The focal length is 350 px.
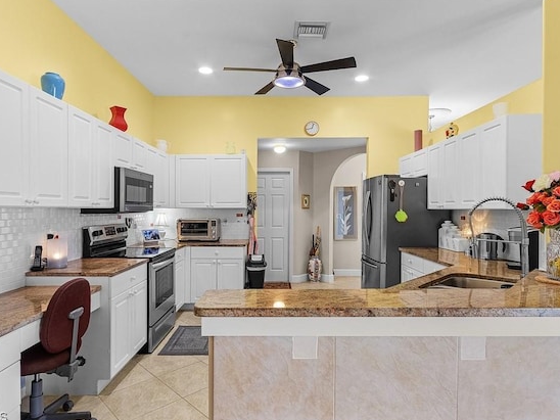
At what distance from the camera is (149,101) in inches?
194

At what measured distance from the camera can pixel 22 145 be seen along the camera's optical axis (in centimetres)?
201

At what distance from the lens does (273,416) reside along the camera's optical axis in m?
1.28

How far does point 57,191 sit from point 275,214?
4.49m

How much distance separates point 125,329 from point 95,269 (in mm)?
545

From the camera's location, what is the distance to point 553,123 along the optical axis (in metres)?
2.15

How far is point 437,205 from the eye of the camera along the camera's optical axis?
408 cm

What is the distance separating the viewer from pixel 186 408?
2.39 meters

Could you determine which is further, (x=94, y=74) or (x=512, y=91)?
(x=512, y=91)

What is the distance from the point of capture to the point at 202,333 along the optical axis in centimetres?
127

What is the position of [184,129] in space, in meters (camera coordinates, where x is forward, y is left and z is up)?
(5.13, 1.43, 1.20)

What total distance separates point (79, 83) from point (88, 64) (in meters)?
0.27

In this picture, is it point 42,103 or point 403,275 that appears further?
point 403,275

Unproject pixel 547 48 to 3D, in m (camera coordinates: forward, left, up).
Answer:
(2.17, -1.59, 0.96)

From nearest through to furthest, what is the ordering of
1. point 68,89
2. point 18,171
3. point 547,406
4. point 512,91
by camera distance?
point 547,406 → point 18,171 → point 68,89 → point 512,91

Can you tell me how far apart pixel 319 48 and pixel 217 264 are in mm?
2855

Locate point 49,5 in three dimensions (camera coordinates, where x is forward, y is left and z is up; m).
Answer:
(2.72, 1.85, 1.64)

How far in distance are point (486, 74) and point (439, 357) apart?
4.07 metres

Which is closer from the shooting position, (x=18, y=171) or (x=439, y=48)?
(x=18, y=171)

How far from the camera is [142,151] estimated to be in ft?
13.0

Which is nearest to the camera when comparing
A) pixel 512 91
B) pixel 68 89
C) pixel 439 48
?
pixel 68 89

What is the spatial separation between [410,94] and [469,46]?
4.71 feet

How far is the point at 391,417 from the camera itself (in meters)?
1.31
